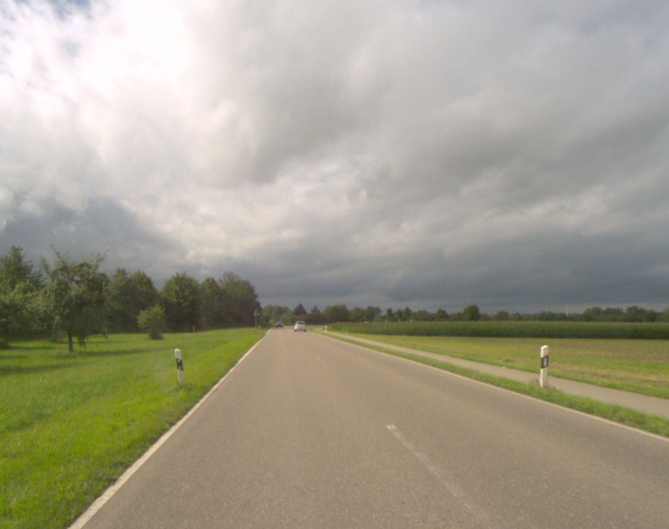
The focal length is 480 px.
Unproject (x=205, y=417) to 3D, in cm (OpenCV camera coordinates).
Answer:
(-230, 268, 788)

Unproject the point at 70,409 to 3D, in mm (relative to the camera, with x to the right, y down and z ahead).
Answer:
(-5478, 2956, 8908)

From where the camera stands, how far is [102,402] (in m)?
10.1

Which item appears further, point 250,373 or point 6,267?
point 6,267

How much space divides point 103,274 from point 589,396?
86.1 feet

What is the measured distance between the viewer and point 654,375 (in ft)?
77.7

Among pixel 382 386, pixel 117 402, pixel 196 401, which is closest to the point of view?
pixel 196 401

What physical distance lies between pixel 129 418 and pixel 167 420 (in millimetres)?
907

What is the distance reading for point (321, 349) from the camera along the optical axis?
25.7 m

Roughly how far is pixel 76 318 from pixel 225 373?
18.8 m

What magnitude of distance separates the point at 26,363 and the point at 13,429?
19497 millimetres

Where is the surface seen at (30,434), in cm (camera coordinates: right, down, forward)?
(-517, 284, 718)

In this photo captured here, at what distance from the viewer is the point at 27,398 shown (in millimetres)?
9969

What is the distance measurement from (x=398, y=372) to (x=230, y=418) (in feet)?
24.7

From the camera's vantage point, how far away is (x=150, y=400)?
960 centimetres

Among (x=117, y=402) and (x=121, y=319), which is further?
(x=121, y=319)

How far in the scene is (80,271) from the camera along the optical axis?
2901 centimetres

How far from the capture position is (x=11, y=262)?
55842 millimetres

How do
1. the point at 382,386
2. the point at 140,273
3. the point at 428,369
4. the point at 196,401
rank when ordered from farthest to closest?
the point at 140,273
the point at 428,369
the point at 382,386
the point at 196,401

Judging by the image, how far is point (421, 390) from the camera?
11.0m

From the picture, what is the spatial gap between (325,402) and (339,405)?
1.41 ft

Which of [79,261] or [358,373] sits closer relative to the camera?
[358,373]

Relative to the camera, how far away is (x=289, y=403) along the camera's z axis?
925 centimetres
